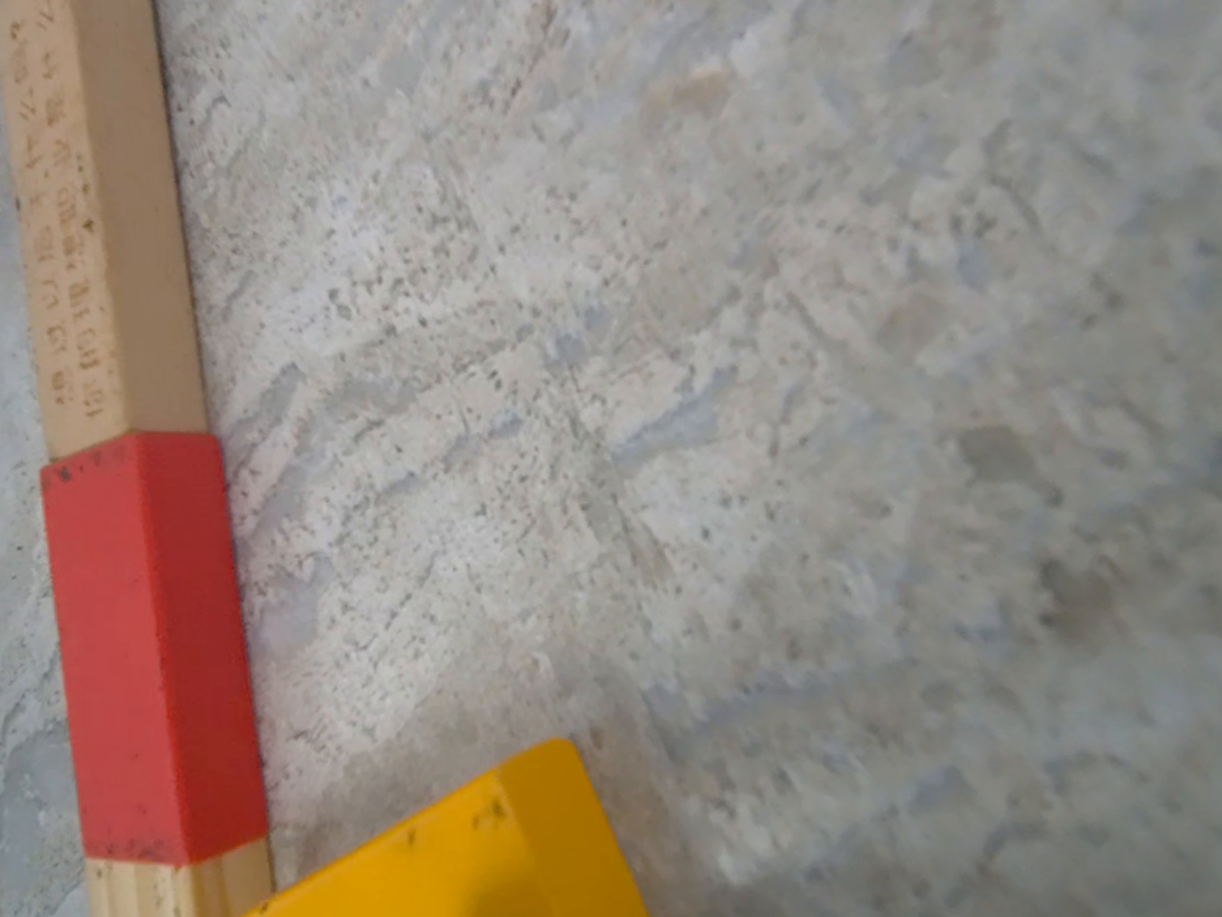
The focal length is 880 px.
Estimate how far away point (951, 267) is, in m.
0.082
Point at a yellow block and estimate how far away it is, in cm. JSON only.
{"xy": [499, 881], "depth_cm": 9.2}
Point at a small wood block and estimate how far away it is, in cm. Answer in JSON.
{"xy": [81, 75], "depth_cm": 13.4}
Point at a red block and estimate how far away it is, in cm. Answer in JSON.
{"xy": [133, 499], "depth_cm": 13.0}
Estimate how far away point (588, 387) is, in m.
0.105
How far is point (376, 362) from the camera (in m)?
0.123
